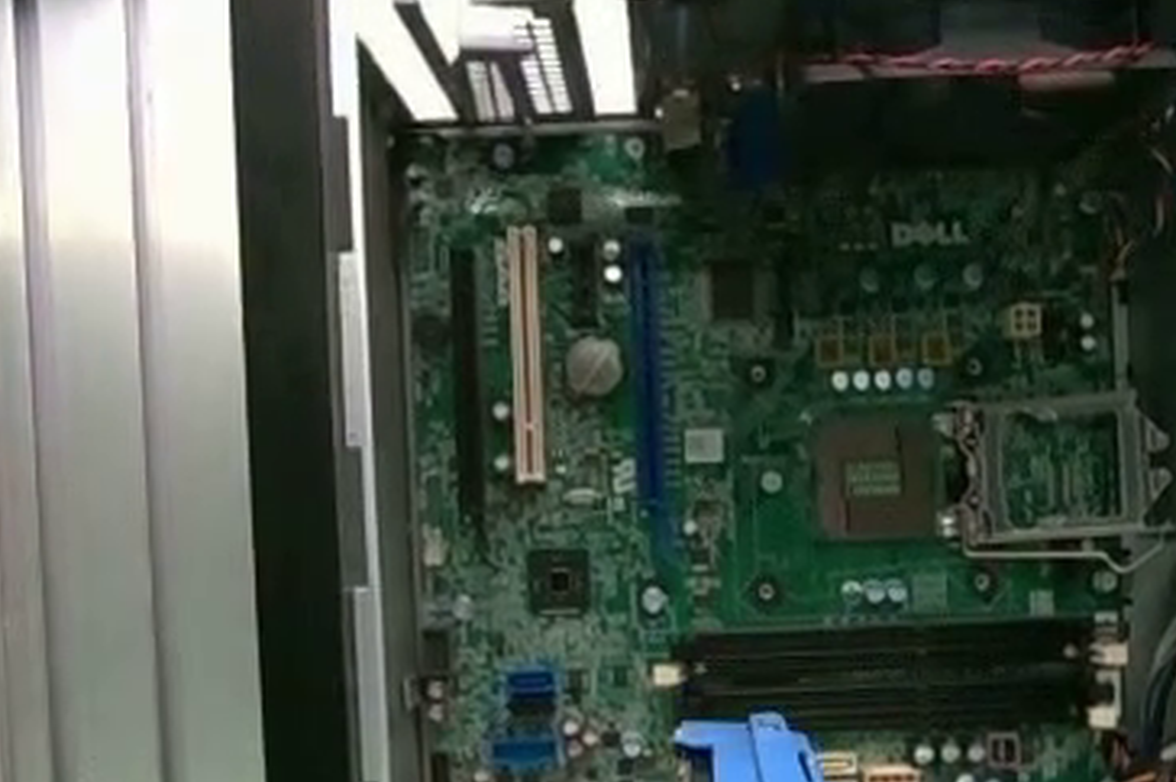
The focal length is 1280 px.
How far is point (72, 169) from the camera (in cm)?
45.7
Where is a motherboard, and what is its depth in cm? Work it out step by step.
Pixel: (793, 447)
Opposite edges: (418, 486), (1145, 462)
Size in pixels = √((1145 − 418)² + (486 − 462)²) = 727 px
Actual size ≈ 24.5 cm
Depth = focal length × actual size ÷ size in pixels = 1280 × 24.5 ÷ 727 = 43.1 cm
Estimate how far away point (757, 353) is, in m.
0.442
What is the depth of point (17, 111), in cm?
45.6
